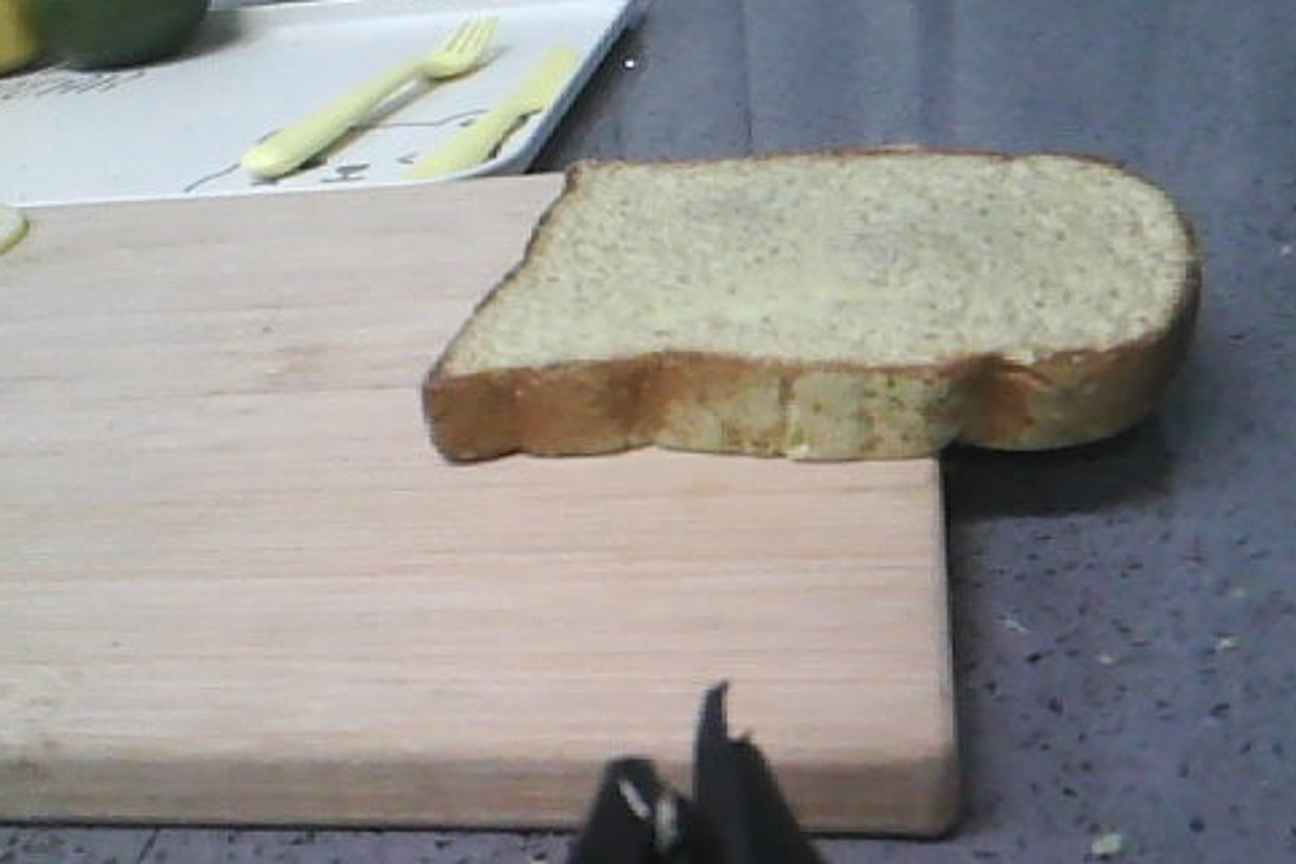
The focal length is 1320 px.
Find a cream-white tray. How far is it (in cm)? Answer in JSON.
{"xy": [165, 122], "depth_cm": 54.0}
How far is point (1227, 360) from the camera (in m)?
0.286
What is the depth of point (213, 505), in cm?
25.5
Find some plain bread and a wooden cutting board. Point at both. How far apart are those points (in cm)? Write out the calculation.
Plain bread: at (822, 296), depth: about 26.0 cm
Wooden cutting board: at (218, 527), depth: about 24.8 cm
Offset across the image: about 12.3 cm
Depth offset = 26.0 - 24.8 = 1.2 cm
Total distance = sqrt(offset across the image^2 + depth offset^2) = sqrt(12.3^2 + 1.2^2) = 12.4 cm
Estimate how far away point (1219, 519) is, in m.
0.239
